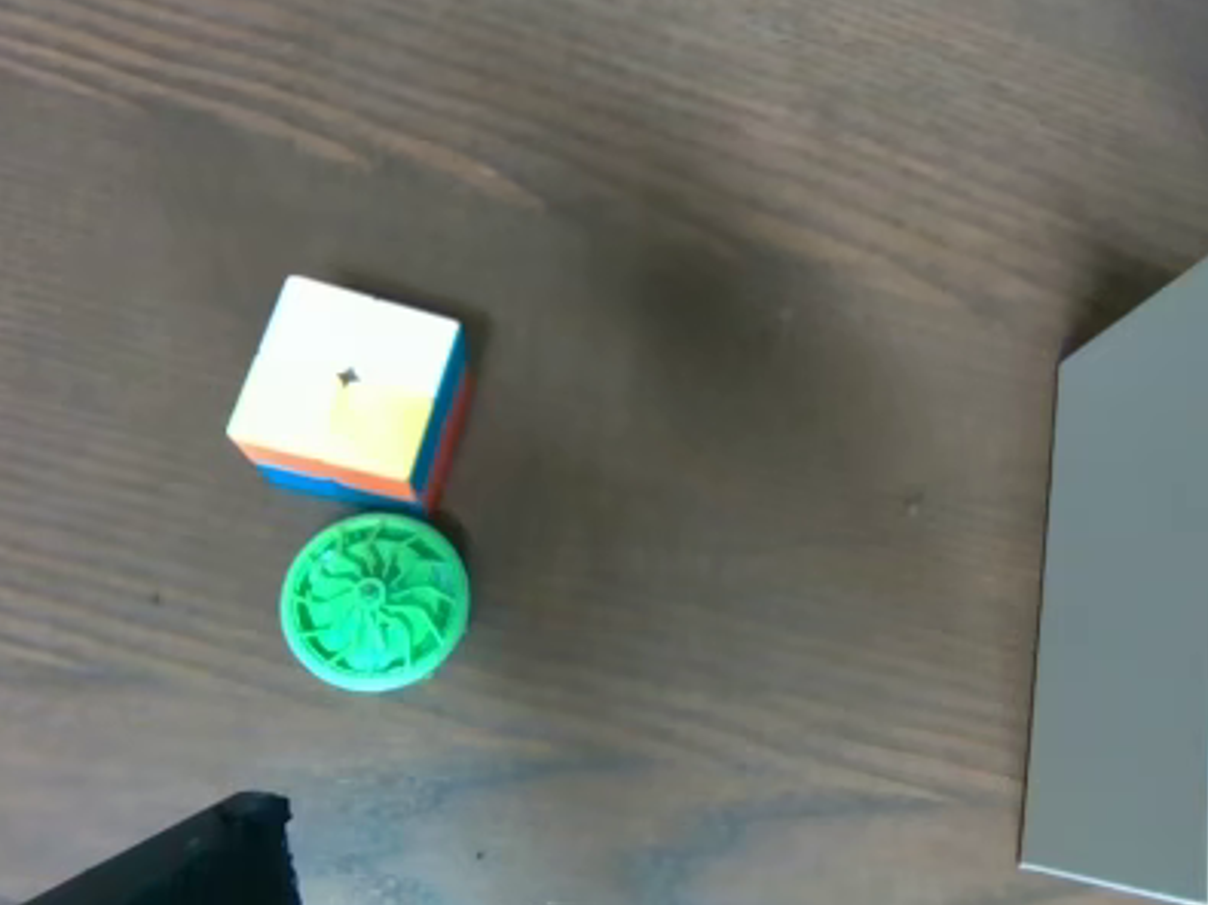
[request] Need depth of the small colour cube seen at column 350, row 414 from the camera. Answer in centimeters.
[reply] around 27.1 cm
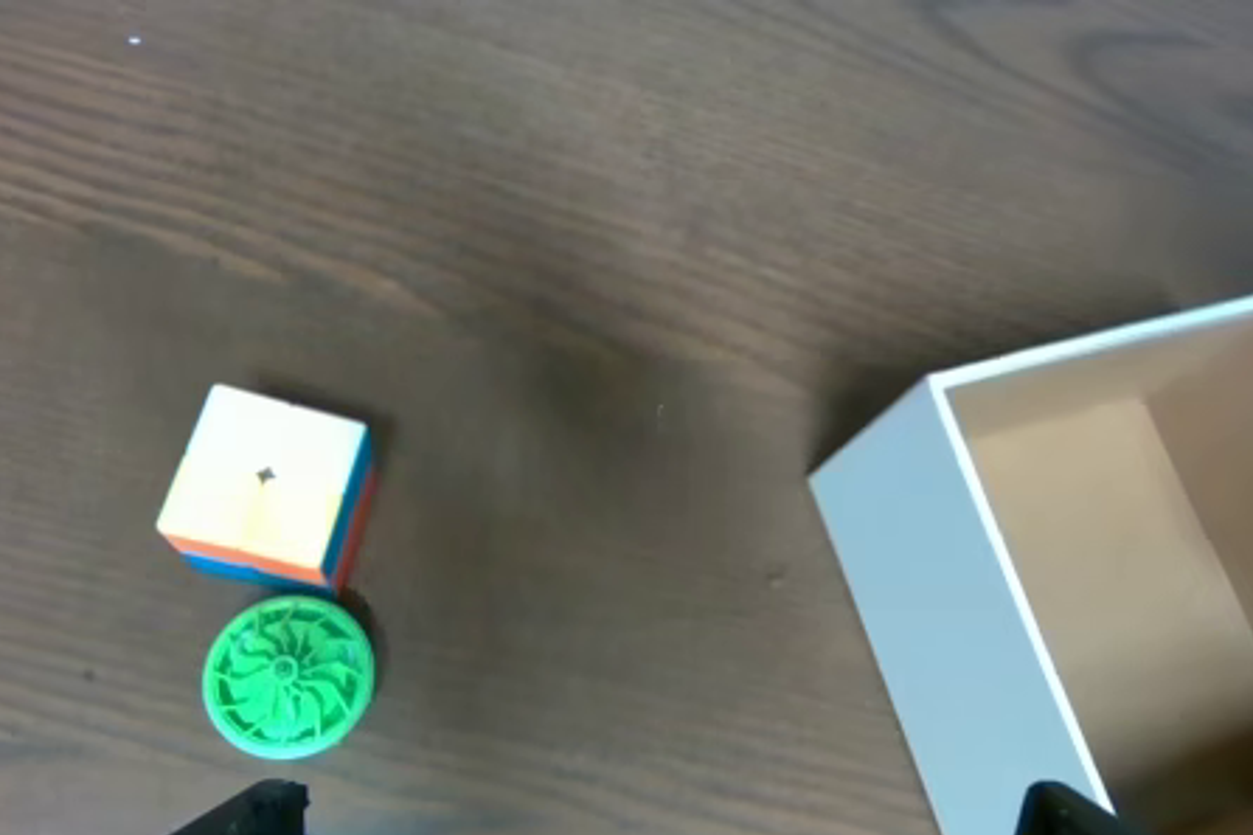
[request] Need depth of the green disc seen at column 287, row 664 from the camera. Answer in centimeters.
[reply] around 28.8 cm
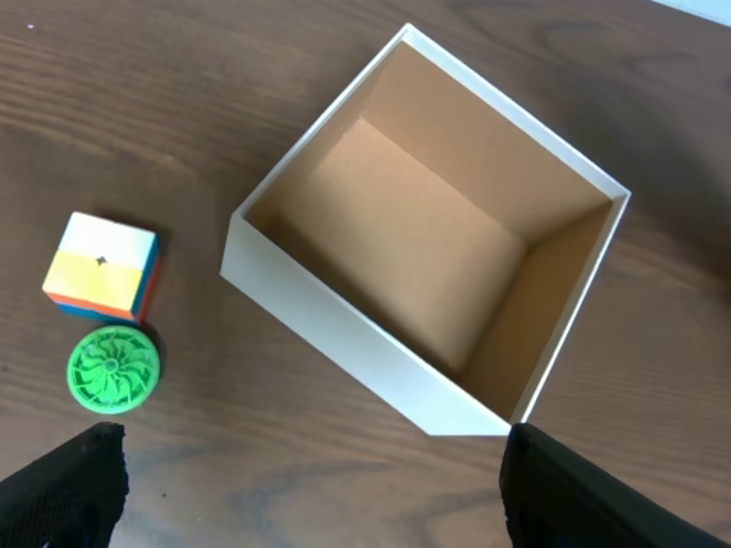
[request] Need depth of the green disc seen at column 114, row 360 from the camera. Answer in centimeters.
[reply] around 29.0 cm
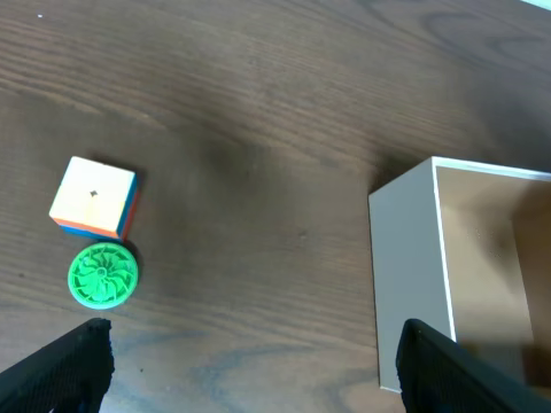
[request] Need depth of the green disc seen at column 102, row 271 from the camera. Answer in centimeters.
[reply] around 28.8 cm
